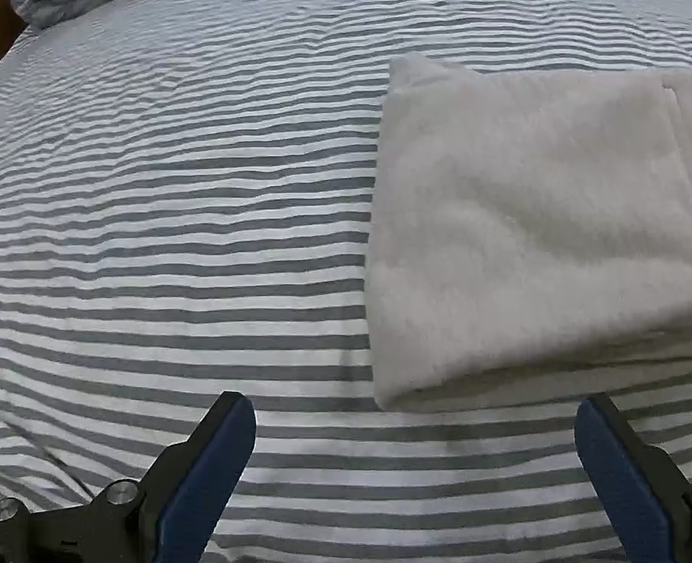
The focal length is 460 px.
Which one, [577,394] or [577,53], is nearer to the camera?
[577,394]

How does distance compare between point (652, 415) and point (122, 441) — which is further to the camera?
point (122, 441)

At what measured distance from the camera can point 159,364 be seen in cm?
26.8

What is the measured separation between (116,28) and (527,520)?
902 mm

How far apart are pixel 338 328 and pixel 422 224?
0.075 meters

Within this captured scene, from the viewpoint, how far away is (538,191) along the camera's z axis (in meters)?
0.219

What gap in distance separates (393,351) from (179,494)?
152mm

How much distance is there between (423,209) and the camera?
0.244 m

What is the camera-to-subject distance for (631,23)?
39.0 centimetres

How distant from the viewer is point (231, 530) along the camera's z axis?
0.706ft

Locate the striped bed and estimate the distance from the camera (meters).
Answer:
[188,230], 0.324 meters

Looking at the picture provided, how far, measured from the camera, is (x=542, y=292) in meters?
0.199

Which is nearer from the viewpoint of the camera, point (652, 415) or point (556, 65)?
point (652, 415)

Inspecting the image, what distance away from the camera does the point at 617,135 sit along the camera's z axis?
0.708 ft

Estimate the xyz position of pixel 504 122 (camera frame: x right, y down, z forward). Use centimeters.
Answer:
(9.1, -9.3, 24.3)

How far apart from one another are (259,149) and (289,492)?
0.260 metres

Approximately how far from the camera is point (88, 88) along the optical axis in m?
0.526

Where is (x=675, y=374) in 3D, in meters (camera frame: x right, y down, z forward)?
(0.175, 0.053, 0.196)
